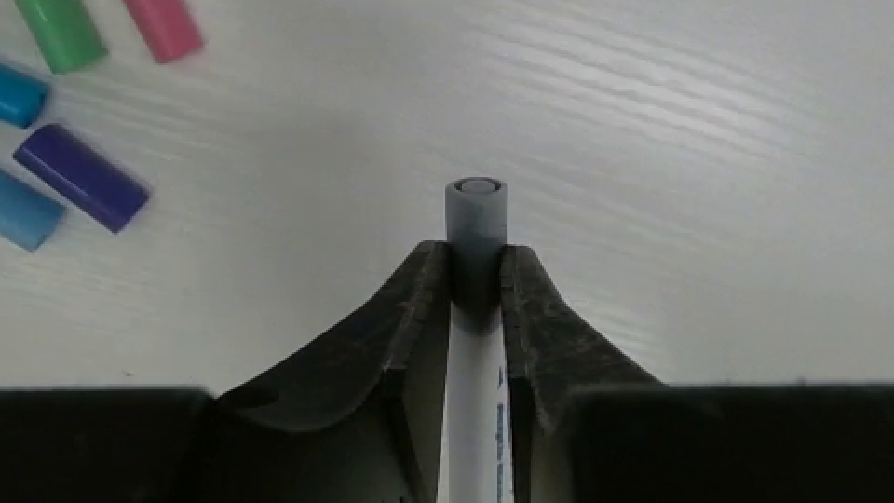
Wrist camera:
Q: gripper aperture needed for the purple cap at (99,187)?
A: 1.3 cm
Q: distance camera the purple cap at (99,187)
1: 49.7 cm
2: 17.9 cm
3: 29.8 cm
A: 2
